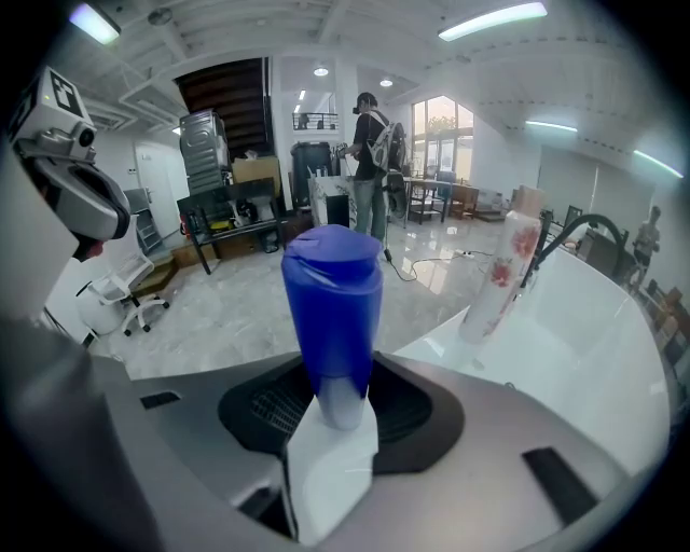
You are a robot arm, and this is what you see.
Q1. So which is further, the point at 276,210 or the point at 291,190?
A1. the point at 291,190

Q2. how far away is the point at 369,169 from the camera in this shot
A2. 4.2 ft

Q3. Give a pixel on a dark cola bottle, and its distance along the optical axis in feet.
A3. I don't see a dark cola bottle.

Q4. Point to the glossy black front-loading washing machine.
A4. I can't see the glossy black front-loading washing machine here.

